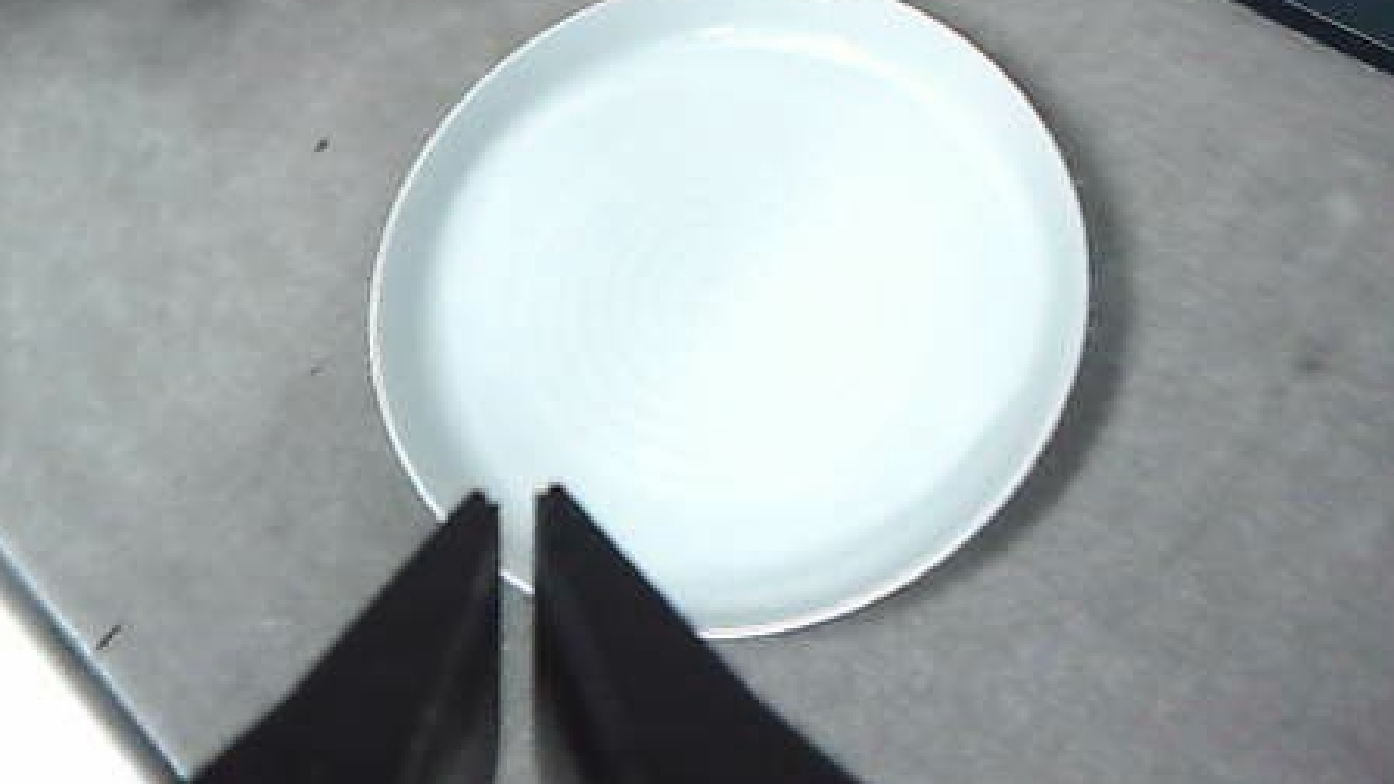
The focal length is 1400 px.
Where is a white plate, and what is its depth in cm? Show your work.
Pixel: (729, 266)
Endpoints: (397, 208), (1068, 384)
Size in the image = √((1068 - 397)² + (384 - 208)²) = 694 px
Physical size ≈ 18.4 cm
Depth = focal length × physical size / size in the image = 1400 × 18.4 / 694 = 37.1 cm
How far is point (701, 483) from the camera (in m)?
0.35
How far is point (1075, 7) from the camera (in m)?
0.38
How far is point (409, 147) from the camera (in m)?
0.43
